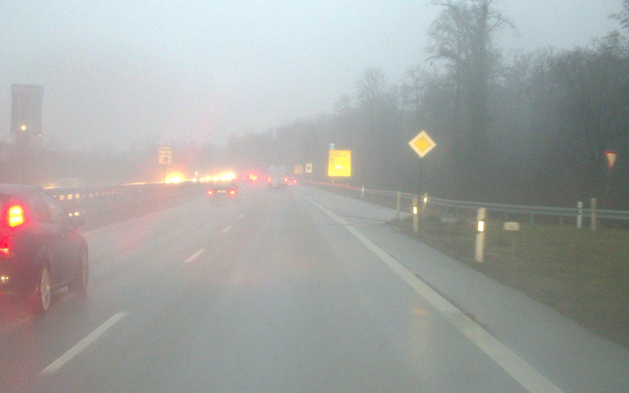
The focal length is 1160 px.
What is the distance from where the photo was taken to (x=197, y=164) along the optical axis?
67651mm

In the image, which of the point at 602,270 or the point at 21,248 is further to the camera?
the point at 602,270

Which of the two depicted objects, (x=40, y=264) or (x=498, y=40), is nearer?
(x=40, y=264)

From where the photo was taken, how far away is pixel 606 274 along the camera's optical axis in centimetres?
1992

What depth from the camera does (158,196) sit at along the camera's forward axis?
6745 centimetres

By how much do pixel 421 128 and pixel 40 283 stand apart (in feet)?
75.8

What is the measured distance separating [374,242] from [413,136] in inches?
127

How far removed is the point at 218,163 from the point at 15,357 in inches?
2255

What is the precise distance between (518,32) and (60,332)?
23.8 meters

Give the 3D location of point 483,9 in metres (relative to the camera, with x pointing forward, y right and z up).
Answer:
(32.57, 4.76, 5.23)

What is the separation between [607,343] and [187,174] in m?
57.6

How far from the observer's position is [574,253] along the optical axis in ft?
77.7

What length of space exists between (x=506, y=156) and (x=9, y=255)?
23610mm

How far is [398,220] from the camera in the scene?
109 ft

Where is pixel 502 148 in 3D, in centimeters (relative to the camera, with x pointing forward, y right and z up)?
(3283, 534, 135)

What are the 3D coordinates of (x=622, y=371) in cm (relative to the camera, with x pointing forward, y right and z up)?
(942, 250, -142)

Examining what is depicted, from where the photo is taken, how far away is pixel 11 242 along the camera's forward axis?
35.4 feet

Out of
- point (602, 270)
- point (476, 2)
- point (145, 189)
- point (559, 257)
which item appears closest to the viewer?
point (602, 270)

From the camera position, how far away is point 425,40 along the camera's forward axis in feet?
108

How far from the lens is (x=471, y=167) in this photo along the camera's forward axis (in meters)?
33.1

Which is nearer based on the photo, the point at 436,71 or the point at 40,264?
the point at 40,264

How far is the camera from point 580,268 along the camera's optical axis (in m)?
20.2

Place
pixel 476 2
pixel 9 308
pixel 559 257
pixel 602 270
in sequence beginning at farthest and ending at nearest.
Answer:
pixel 476 2 → pixel 559 257 → pixel 602 270 → pixel 9 308
